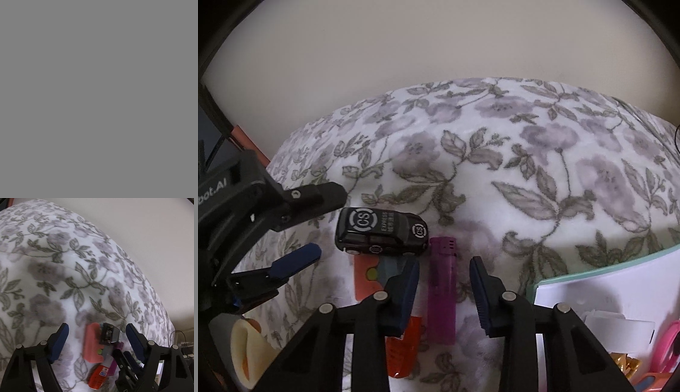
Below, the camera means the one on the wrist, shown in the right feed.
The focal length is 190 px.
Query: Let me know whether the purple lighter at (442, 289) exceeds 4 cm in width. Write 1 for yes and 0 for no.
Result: 0
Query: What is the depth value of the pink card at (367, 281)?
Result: 12.7 cm
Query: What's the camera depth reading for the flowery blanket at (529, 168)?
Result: 15.4 cm
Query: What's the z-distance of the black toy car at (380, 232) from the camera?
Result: 11.9 cm
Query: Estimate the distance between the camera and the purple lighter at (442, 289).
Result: 12.1 cm
